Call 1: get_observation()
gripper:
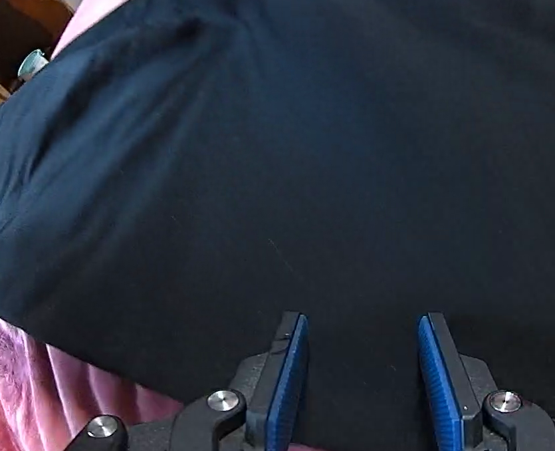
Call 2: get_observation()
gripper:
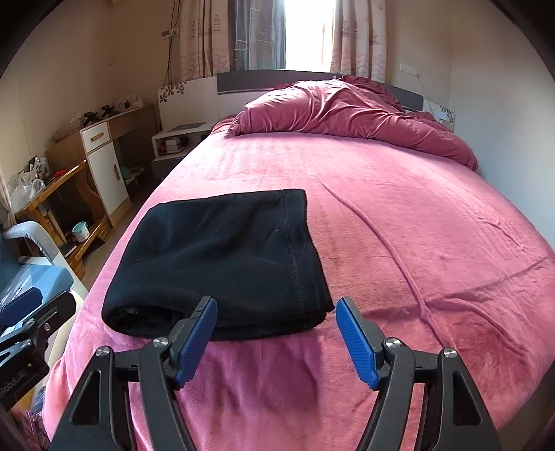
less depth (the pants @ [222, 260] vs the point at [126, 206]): The pants @ [222, 260]
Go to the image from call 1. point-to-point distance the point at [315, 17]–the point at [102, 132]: 0.141 metres
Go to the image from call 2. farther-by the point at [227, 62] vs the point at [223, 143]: 0.356 metres
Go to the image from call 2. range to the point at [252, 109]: 0.878 metres
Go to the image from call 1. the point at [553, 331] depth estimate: 0.106 metres
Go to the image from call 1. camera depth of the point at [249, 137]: 0.179 metres
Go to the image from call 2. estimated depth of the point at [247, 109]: 0.889 metres
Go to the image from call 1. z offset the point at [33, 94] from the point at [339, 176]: 0.129 metres
